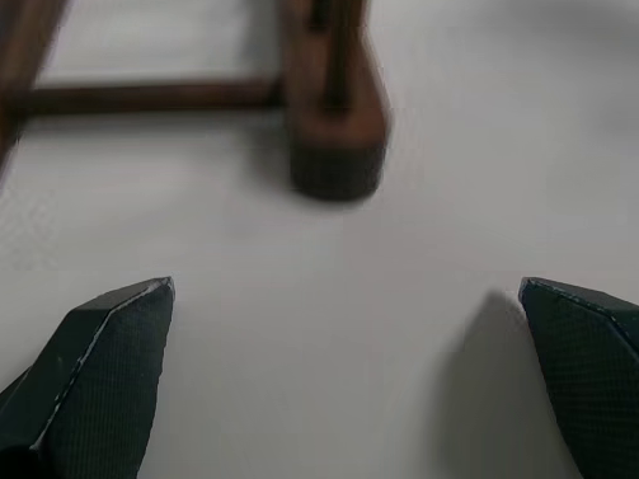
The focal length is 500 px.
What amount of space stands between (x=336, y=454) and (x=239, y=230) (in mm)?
53

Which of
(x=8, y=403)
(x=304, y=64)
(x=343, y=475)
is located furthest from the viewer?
(x=304, y=64)

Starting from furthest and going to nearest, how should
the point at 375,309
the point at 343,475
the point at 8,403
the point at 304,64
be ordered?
the point at 304,64 → the point at 375,309 → the point at 343,475 → the point at 8,403

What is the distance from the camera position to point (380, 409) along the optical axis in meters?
0.09

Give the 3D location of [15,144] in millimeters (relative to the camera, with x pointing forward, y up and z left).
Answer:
(130, 25, 81)

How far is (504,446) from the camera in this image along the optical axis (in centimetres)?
8.9

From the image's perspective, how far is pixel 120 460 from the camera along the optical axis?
0.07 m

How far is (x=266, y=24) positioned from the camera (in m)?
0.17

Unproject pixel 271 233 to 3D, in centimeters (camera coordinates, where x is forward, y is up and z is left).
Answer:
(11.5, 0.1, 1.1)

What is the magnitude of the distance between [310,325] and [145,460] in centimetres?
3.9

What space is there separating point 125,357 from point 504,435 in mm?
68

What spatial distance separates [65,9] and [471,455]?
190 millimetres

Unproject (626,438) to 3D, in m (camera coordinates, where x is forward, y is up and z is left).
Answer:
(0.070, -0.028, -0.043)

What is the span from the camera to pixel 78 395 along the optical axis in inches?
2.52

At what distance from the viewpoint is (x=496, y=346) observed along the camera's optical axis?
102mm

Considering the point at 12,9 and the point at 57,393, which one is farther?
the point at 12,9

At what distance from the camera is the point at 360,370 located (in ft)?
0.32

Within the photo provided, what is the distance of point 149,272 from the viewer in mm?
105

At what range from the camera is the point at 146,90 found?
137mm

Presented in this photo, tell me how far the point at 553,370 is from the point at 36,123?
14.0cm

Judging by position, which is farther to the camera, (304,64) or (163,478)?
(304,64)
